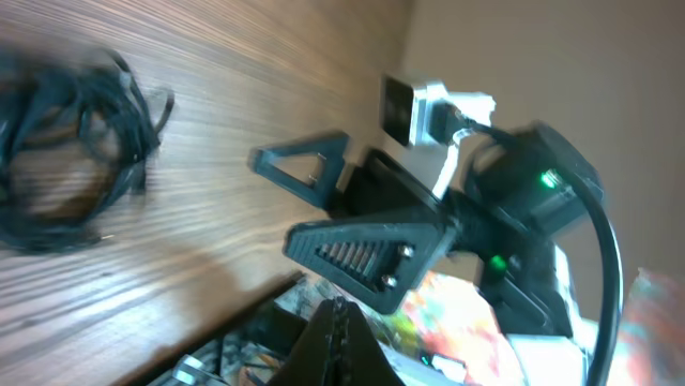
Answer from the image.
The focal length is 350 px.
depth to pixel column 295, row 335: 50.5 centimeters
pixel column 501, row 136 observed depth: 25.0 centimeters
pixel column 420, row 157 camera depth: 23.1 centimeters
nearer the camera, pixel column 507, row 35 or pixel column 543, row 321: Pixel column 543, row 321
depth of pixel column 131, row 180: 30.0 centimeters
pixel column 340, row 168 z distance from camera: 28.4 centimeters
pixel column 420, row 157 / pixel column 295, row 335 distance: 37.7 centimeters
